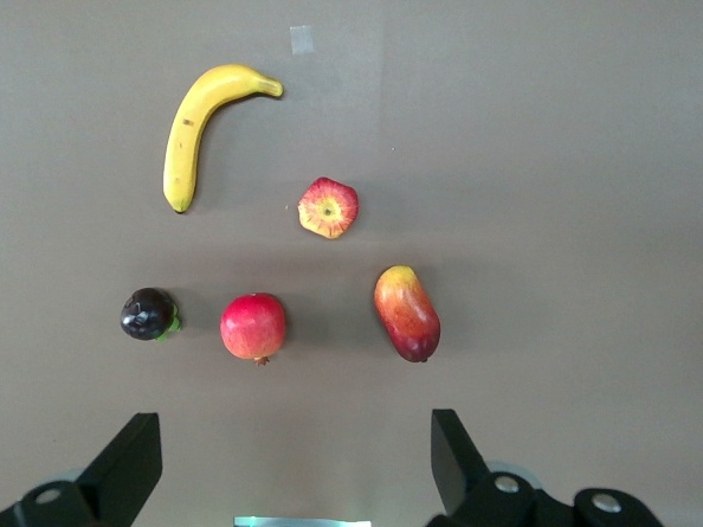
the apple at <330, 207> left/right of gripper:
Right.
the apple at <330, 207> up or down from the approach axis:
Up.
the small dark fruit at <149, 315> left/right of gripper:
Left.
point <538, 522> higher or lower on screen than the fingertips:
Lower.
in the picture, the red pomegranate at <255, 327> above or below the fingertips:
Above.
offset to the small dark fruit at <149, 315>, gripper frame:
7.9 inches to the left; 2.0 inches down; 14.7 inches forward.
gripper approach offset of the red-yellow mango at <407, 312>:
14.0 inches.
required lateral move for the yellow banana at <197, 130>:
Left.
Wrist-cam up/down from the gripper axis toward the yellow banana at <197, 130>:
Up.
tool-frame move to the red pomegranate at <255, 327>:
2.9 inches to the left; 2.4 inches down; 14.0 inches forward.
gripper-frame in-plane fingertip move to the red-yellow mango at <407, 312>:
4.0 inches to the right; 1.7 inches down.
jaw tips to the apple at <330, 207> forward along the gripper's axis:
13.4 inches.
